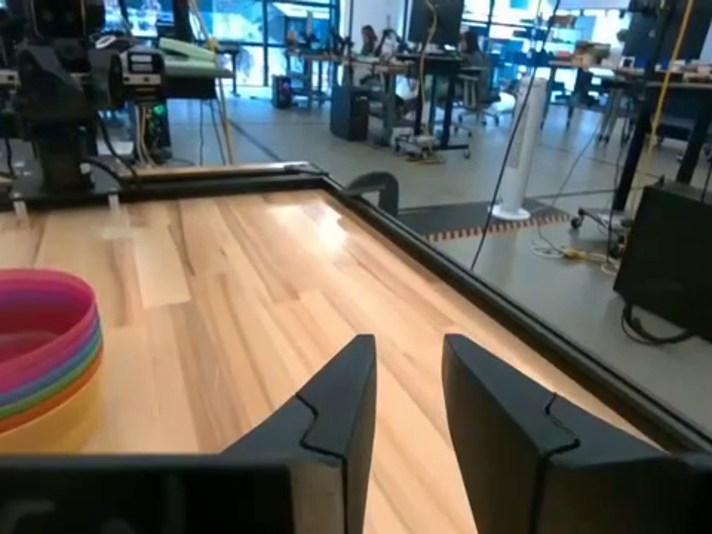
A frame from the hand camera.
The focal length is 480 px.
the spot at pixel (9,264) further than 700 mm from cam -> No
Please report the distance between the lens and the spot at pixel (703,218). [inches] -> About 69.9 in
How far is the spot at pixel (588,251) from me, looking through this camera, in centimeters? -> About 251.7 cm
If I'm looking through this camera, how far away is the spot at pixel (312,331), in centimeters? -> About 40.9 cm
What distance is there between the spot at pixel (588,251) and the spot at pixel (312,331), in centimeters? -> About 247.0 cm
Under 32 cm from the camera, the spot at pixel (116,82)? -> No
